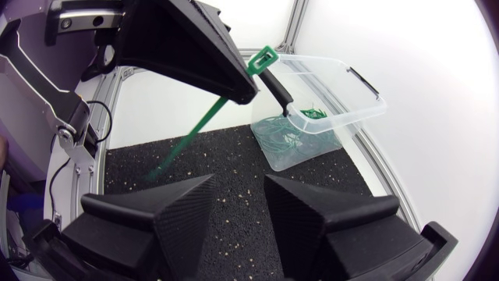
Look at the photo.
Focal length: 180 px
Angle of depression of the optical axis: 50°
